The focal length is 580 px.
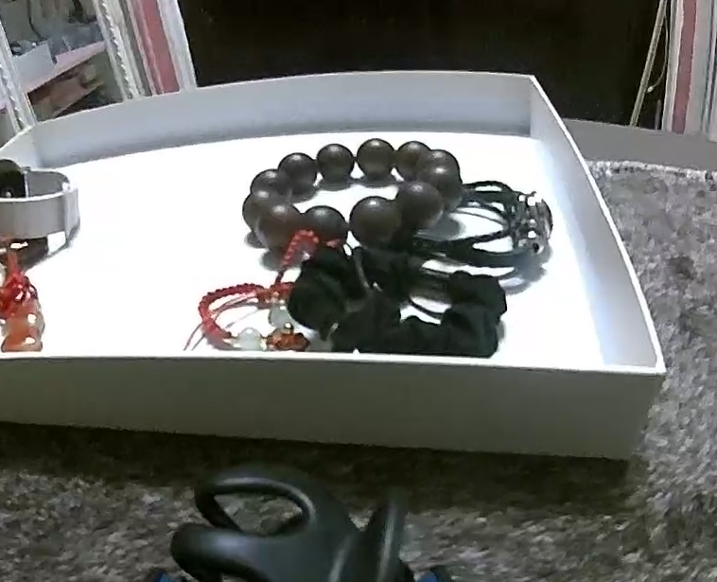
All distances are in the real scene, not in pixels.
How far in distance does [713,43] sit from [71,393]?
167.8cm

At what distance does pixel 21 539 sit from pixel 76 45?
7.278 feet

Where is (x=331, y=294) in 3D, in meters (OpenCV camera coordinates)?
(-0.008, 0.001, 0.178)

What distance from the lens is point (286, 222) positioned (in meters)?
0.23

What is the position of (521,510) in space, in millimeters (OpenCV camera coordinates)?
(42, 53, 136)

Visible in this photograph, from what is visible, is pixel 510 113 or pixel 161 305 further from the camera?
pixel 510 113

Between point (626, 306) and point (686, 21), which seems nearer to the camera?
point (626, 306)

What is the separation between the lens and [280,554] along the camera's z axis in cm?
9.3

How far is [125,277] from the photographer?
236 millimetres

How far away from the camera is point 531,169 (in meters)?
0.29

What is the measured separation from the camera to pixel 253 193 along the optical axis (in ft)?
0.80

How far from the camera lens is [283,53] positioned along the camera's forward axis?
1699mm

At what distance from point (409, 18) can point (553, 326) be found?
163.5 cm

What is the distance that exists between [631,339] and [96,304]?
0.20 meters

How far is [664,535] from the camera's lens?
0.410ft

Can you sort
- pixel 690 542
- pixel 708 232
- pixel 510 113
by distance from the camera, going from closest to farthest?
pixel 690 542 < pixel 708 232 < pixel 510 113

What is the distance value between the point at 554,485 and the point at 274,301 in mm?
112

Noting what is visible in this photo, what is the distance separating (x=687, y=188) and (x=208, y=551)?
0.30m

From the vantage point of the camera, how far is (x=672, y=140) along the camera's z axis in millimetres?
350

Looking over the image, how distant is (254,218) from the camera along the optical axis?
0.24 meters

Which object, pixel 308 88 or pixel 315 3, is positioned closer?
pixel 308 88

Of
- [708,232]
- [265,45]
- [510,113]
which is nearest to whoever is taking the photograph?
[708,232]

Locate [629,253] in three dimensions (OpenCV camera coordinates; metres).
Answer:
(0.114, -0.021, 0.228)
